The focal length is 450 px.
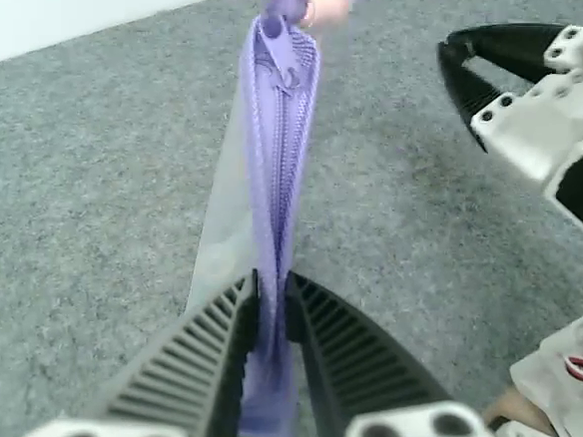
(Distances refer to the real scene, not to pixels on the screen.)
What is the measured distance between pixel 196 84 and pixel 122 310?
0.789 ft

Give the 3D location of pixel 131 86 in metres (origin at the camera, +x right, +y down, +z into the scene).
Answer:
(-0.157, -0.129, 0.443)

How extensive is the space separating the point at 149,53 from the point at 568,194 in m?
0.421

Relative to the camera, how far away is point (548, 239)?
37.4 centimetres

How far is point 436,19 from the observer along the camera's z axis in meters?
0.544

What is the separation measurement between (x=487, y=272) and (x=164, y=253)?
0.821ft

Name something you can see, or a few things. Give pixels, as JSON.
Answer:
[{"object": "pouch", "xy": [276, 121]}]

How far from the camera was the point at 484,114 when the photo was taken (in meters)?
0.214

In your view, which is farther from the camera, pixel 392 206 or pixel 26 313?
pixel 392 206

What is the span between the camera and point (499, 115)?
8.11 inches

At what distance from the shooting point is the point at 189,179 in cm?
38.4

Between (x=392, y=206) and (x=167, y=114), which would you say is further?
(x=167, y=114)

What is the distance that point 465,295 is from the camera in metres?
0.340

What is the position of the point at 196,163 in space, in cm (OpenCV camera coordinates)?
(-8.3, -4.8, 39.4)

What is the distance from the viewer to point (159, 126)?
41.7 centimetres

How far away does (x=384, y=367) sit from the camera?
91 mm

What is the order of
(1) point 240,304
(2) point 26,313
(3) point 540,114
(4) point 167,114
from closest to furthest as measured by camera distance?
1. (1) point 240,304
2. (3) point 540,114
3. (2) point 26,313
4. (4) point 167,114

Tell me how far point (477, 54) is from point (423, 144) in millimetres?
183
